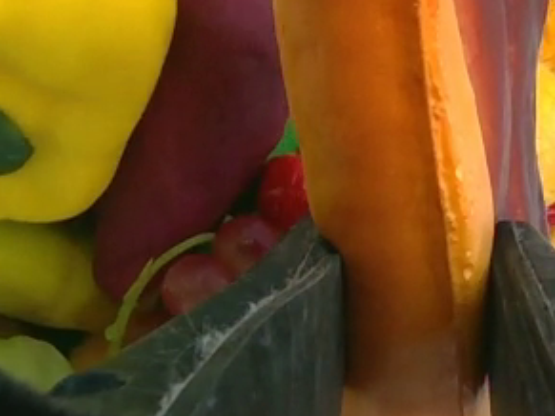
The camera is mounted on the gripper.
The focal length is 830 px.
How far off is pixel column 496, row 237 from whoever took this picture (centimeters)?
12.3cm or so.
Which is at a greater distance from the camera, pixel column 155, row 315 or pixel column 348, row 102?
The farther one is pixel column 155, row 315.
Estimate depth: pixel column 378, row 386. I need it in centimeters.
Roughly 12.5cm.
I'd like the distance from the camera to pixel column 245, row 231. I need it in centimeters.
Looks like 24.1cm.
Depth estimate for pixel column 132, row 313, please. I need it in centimeters.
Roughly 23.8cm.
